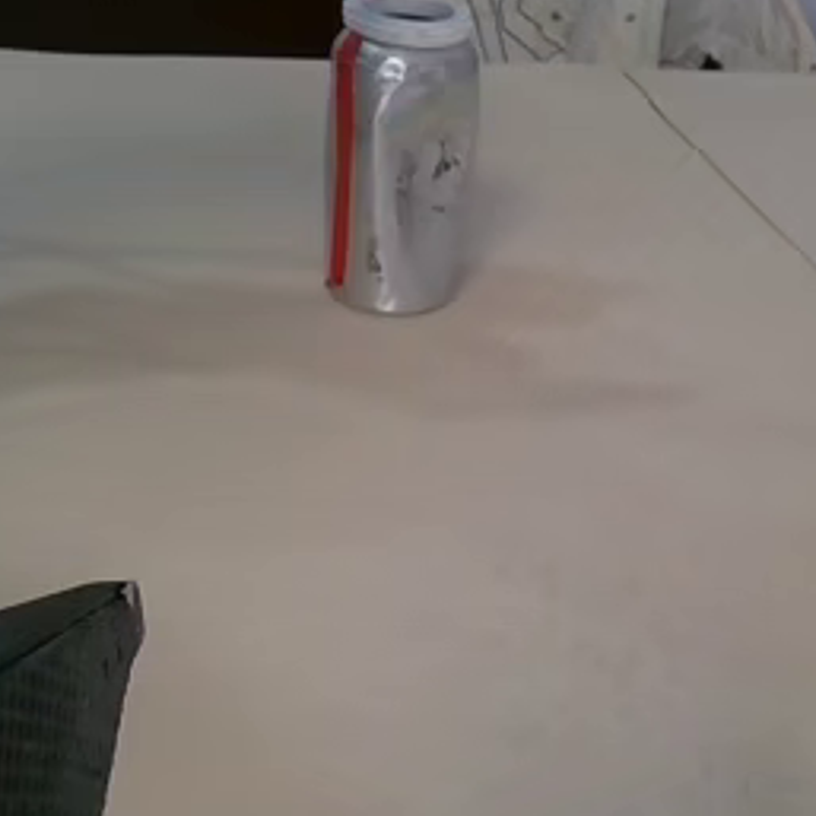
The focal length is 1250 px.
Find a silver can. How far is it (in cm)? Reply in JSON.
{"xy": [401, 157], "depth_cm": 42.5}
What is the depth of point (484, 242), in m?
0.533
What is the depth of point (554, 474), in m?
0.394
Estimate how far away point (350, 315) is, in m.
0.468
